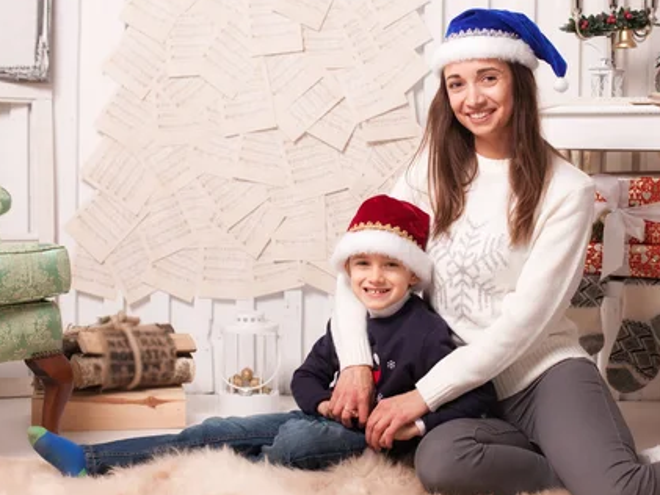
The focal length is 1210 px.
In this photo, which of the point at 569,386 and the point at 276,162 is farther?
the point at 276,162

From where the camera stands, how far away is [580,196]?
2209mm

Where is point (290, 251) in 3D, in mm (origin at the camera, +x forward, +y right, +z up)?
(3351, -108, -11)

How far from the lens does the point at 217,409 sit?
3198 mm

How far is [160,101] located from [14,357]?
3.21 ft

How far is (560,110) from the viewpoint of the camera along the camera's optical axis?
9.12 ft

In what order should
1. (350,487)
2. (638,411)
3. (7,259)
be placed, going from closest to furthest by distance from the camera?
(350,487)
(7,259)
(638,411)

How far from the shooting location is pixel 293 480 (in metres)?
2.09

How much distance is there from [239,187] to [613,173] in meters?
1.02

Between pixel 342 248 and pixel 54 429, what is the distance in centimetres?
85

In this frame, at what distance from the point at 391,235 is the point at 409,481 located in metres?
0.45

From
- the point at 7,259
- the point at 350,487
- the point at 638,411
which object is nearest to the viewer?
the point at 350,487

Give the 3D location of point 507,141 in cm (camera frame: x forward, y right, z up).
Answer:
(232, 34, 20)

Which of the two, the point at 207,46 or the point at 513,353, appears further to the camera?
the point at 207,46

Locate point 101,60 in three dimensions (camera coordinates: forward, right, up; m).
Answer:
(3.37, -0.63, 0.52)

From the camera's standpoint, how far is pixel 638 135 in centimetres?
273

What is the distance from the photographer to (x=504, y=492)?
81.0 inches

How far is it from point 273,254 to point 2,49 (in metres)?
0.92

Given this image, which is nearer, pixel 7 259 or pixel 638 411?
pixel 7 259

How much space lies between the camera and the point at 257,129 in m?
3.33

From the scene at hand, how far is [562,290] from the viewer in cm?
217

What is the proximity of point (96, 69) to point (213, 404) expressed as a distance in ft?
3.21

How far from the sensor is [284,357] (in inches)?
134
